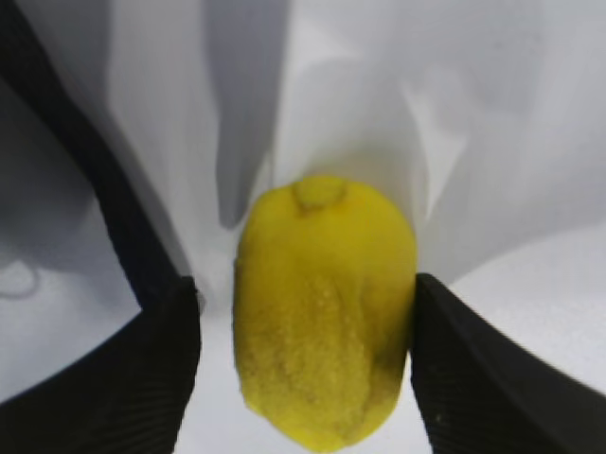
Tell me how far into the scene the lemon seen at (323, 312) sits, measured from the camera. Looks like 9.7cm.
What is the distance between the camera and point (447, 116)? The camera is 10.7cm from point (447, 116).
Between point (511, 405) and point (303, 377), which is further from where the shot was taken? That's point (303, 377).
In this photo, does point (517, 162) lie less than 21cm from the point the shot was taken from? yes
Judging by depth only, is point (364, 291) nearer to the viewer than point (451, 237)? yes
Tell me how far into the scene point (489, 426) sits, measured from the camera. 7.6cm, roughly.
